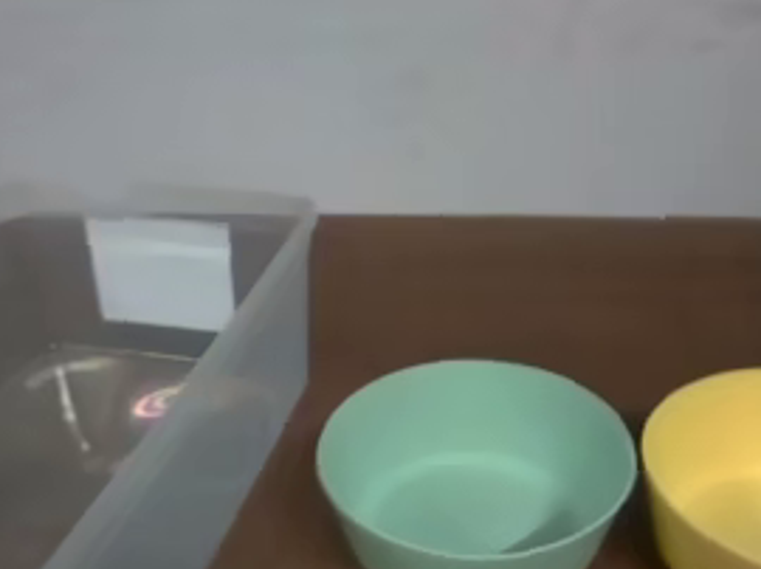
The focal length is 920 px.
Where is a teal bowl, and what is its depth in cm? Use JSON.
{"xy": [477, 457], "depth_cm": 41.3}
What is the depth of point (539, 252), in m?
0.581
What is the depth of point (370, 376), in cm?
48.5
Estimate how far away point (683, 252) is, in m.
0.564
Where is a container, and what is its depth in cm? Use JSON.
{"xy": [1, 421], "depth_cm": 48.2}
